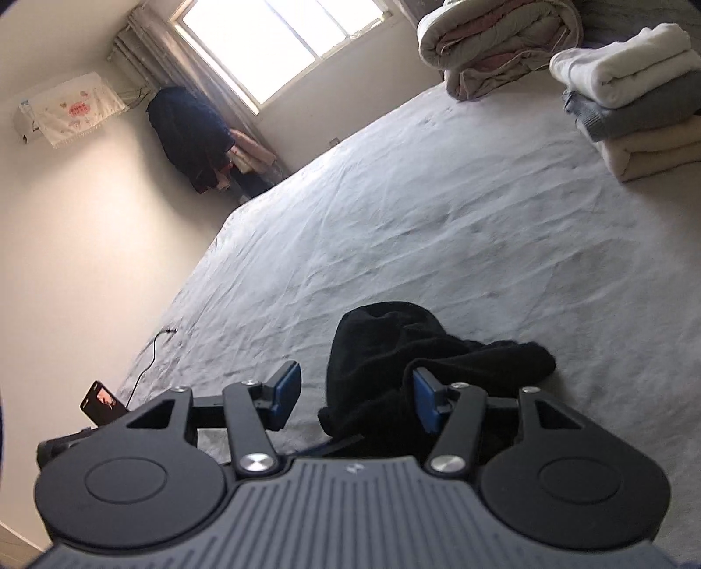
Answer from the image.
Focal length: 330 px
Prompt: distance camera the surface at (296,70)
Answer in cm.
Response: 210.1 centimetres

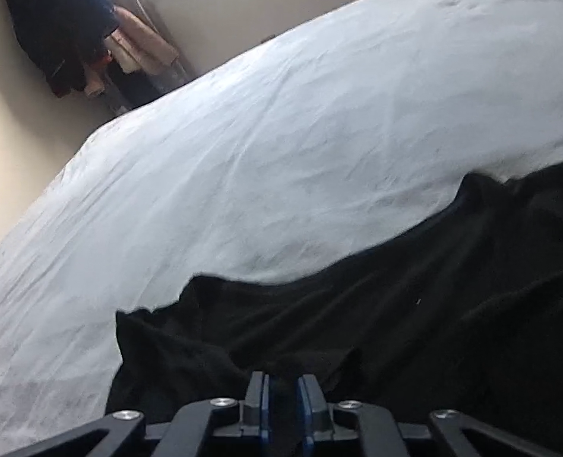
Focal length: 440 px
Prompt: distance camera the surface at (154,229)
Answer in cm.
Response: 44.6 centimetres

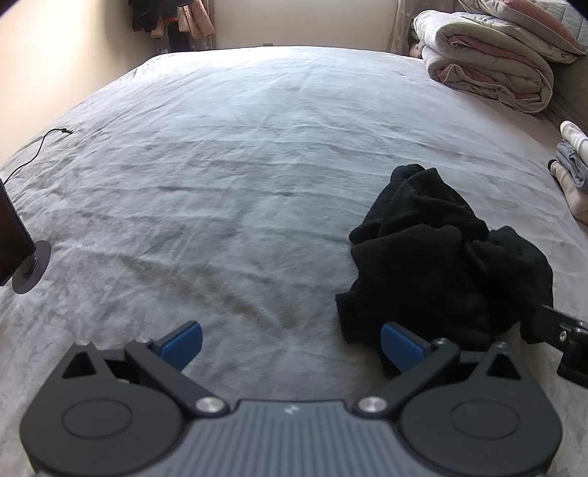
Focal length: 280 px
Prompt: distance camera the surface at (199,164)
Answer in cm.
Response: 35.0 centimetres

